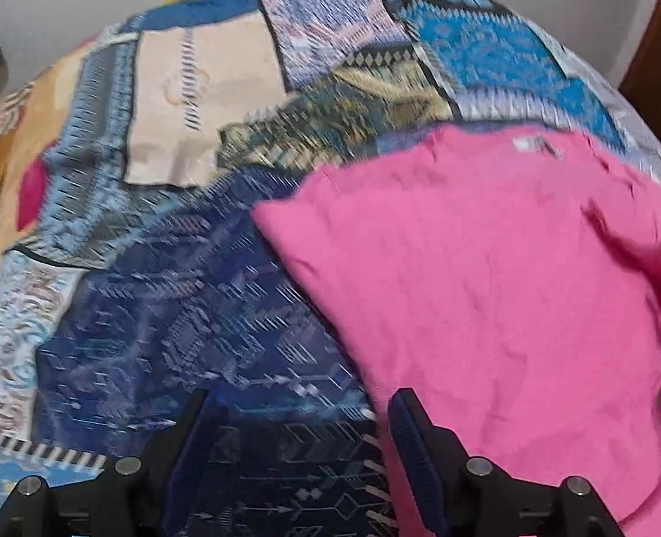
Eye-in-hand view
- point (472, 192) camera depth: 17.3 cm
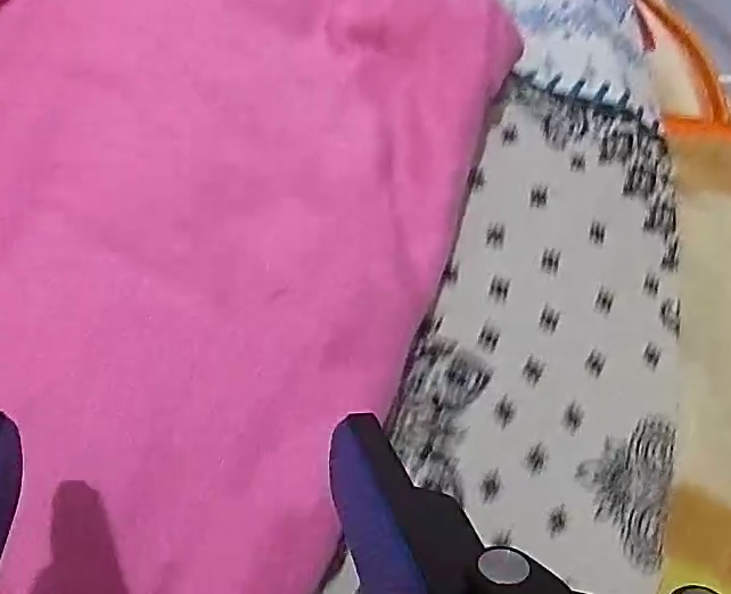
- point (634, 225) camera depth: 23.7 cm
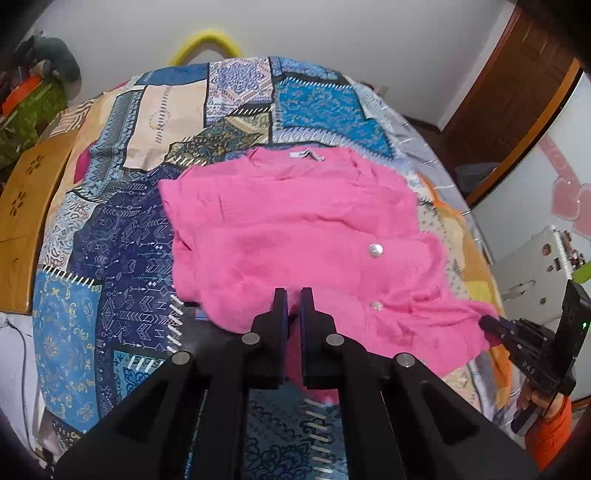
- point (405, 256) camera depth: 23.5 cm
